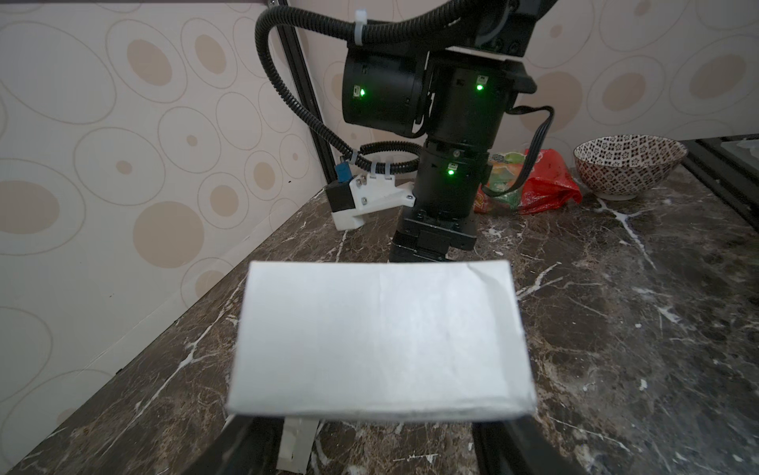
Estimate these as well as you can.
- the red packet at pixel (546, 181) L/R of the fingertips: Right.
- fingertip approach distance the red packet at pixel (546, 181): 12.5 inches.
